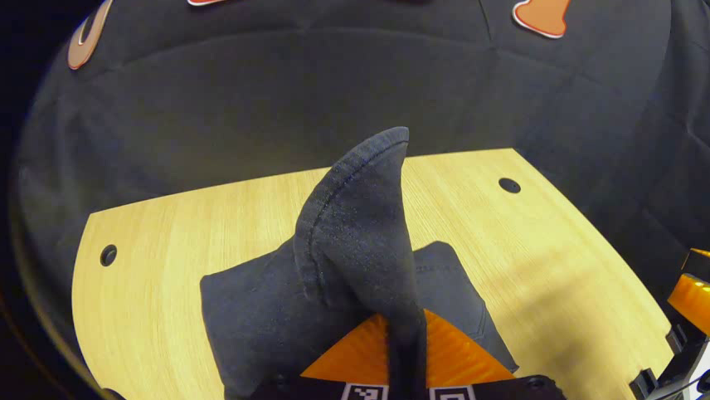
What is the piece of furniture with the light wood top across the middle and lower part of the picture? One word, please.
Table
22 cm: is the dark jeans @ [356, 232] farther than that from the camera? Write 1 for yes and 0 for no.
0
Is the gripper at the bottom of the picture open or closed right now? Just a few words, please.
Closed, pinching dark fabric
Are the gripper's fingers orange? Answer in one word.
Yes
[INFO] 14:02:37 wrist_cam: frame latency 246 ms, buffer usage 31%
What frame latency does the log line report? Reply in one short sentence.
The frame latency is 246 ms.
